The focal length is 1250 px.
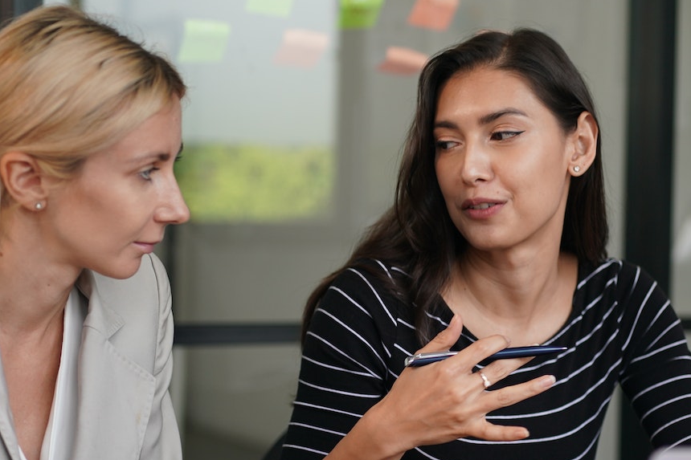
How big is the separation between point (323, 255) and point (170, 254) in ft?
1.20

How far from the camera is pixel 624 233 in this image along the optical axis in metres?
3.29

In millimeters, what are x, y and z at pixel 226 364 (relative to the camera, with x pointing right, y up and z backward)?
(-267, -305, -2891)

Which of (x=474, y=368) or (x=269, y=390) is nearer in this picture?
(x=474, y=368)

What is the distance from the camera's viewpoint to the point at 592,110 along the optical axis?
1.90m

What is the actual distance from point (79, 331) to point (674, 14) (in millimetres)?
2162

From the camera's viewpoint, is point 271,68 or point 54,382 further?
point 271,68

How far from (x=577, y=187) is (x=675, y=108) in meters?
1.53

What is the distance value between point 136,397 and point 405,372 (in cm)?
36

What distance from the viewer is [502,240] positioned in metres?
1.74

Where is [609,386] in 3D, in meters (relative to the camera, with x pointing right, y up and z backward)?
(0.39, -0.23, -1.82)

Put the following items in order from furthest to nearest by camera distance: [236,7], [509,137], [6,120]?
[236,7] > [509,137] > [6,120]

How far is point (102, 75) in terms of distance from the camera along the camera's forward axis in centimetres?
149

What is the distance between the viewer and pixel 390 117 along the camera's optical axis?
9.91 feet

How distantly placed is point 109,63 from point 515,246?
62cm

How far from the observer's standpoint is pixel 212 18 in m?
2.84

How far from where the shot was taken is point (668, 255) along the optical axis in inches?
129

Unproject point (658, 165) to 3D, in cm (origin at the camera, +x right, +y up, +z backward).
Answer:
(83, 17, -327)

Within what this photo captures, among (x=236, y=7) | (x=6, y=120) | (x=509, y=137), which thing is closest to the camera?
(x=6, y=120)

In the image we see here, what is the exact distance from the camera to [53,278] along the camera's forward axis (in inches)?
60.3

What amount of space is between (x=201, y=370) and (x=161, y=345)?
4.17ft

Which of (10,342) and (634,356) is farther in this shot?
(634,356)

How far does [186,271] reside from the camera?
2.84m
